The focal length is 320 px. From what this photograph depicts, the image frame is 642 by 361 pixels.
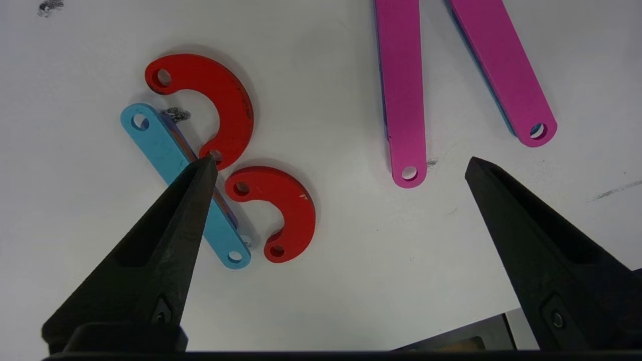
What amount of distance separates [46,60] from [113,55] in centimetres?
3.8

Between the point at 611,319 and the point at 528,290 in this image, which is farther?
the point at 528,290

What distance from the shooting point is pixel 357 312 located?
0.250m

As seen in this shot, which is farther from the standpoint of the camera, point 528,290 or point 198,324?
point 198,324

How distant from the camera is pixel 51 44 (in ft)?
0.566

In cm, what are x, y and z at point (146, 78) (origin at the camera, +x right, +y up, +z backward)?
(-9.1, 5.3, -17.1)

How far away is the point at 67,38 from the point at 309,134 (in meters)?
0.140

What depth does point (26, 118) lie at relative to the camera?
0.189 metres

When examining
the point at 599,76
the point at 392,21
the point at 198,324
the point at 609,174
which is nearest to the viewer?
the point at 392,21

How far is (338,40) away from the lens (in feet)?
0.562

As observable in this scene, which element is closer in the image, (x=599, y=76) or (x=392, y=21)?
(x=392, y=21)

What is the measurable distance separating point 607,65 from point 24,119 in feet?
1.093

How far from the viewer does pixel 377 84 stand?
0.591ft

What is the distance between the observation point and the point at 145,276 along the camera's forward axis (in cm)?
7.2

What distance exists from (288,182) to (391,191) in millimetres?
66

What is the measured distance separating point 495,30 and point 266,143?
0.135 m

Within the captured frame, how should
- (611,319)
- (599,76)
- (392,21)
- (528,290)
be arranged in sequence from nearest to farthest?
1. (611,319)
2. (528,290)
3. (392,21)
4. (599,76)

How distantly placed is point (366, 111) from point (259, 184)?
0.077 metres

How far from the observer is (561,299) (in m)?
0.074

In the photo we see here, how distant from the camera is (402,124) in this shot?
0.178 m

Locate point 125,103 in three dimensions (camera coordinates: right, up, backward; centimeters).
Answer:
(-11.1, 4.3, -18.5)

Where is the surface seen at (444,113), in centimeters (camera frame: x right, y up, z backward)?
(7.3, 3.7, -18.6)

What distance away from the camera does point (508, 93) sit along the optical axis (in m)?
0.172
